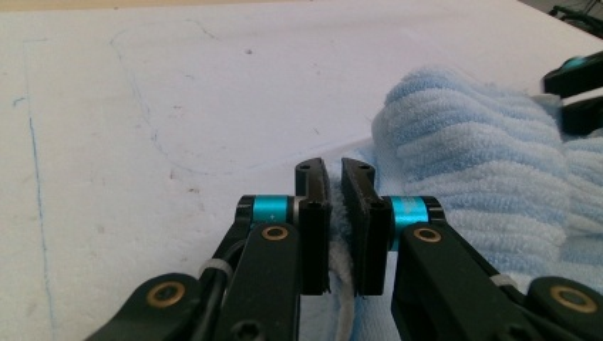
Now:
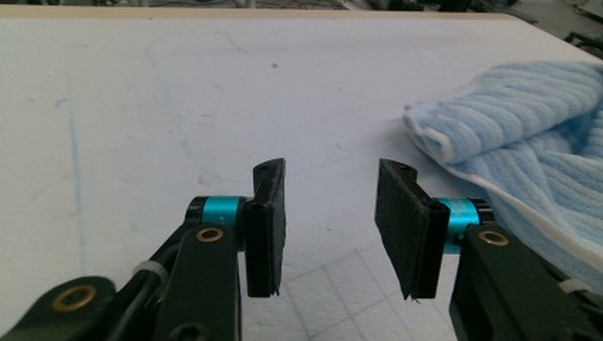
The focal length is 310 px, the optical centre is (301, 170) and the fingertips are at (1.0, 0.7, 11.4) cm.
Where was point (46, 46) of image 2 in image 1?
[1, 41]
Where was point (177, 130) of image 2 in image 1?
[146, 124]
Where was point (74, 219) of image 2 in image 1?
[35, 224]
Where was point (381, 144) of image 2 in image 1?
[361, 127]
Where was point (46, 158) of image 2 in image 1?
[3, 161]
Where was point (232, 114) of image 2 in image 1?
[205, 104]
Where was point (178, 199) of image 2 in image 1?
[149, 196]
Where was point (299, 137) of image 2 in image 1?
[276, 124]
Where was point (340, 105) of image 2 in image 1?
[318, 90]
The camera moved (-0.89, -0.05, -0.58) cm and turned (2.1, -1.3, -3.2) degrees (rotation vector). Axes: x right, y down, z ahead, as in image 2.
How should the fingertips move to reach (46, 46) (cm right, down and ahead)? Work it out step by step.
Match in image 1: (1, 41)
Lens distortion: small
Corrected for the turn = (1, 41) rotated by (-2.1, 1.3, 3.2) degrees = (26, 41)
Disparity in x = 26 − 46 = -20 px
Pixels from centre = 26 − 301 = -275 px
Depth = (focal length × move right − pixels from centre × move ahead) ÷ disparity = (310 × (-0.89) − (-275) × (-0.58)) ÷ (-20) = (-275.9 − 159.5) ÷ (-20) = -435.4 ÷ (-20) = 21.8 cm
Right of the camera ≈ -18.2 cm
Down from the camera ≈ -8.9 cm
From the fingertips = (right, down, depth) − fingertips = (-18.2, -8.9, 21.8) − (1.0, 0.7, 11.4) = (-19.2, -9.6, 10.4) cm
If I closed now, would that point be between the fingertips? no
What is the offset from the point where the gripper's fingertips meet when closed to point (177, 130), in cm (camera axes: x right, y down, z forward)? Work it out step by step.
Match in image 1: (146, 124)
Lens distortion: small
Corrected for the turn = (146, 124) rotated by (-2.1, 1.3, 3.2) degrees = (158, 128)
Disparity in x = 158 − 177 = -19 px
Pixels from centre = 158 − 301 = -143 px
Depth = (focal length × move right − pixels from centre × move ahead) ÷ disparity = (310 × (-0.89) − (-143) × (-0.58)) ÷ (-19) = (-275.9 − 82.94) ÷ (-19) = -358.84 ÷ (-19) = 18.9 cm
Right of the camera = (x − centre x) × depth ÷ focal length = (177 − 301) × 18.9 ÷ 310 = -7.6 cm
Down from the camera = (y − centre y) × depth ÷ focal length = (130 − 170) × 18.9 ÷ 310 = -2.4 cm
From the fingertips = (right, down, depth) − fingertips = (-7.6, -2.4, 18.9) − (1.0, 0.7, 11.4) = (-8.6, -3.1, 7.5) cm
If I closed now, would that point be between the fingertips? no
